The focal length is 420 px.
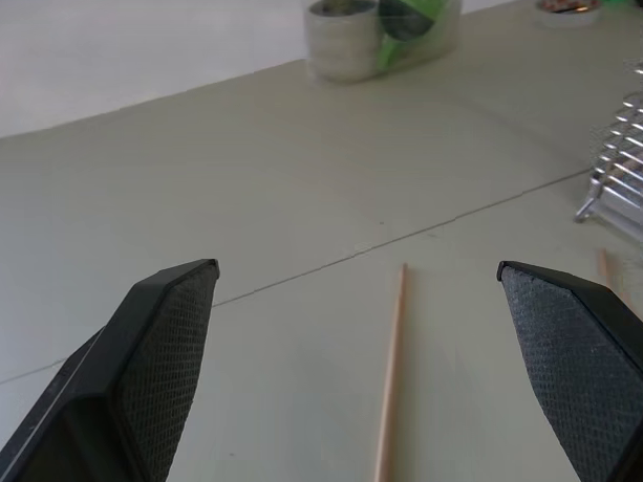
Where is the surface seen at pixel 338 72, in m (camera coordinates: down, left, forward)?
(-0.210, -0.021, 0.519)

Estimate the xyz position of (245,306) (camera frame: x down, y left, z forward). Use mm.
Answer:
(46, 52, 288)

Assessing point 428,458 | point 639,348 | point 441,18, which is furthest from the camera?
point 441,18

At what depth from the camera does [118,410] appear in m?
0.057

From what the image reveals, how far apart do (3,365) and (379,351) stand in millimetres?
261

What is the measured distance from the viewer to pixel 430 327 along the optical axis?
0.839ft

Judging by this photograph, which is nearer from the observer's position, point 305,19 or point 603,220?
point 603,220

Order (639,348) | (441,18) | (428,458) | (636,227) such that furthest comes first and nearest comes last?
(441,18)
(636,227)
(428,458)
(639,348)

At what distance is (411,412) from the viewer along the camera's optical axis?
21.8cm

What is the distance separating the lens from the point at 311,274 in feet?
0.993

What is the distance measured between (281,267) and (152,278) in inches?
9.09

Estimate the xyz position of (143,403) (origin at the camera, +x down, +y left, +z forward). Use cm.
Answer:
(2.5, 2.7, 6.3)

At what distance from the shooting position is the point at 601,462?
0.215 ft

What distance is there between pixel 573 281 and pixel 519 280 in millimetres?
15

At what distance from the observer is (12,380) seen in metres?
0.277

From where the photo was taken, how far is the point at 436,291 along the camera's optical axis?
275 millimetres

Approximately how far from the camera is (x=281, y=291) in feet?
0.962

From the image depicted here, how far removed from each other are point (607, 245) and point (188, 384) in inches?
11.96

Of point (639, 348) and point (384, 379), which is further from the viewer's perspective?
point (384, 379)

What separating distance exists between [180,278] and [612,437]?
0.078 metres

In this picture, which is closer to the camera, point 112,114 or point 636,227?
point 636,227

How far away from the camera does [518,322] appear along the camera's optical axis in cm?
9.6
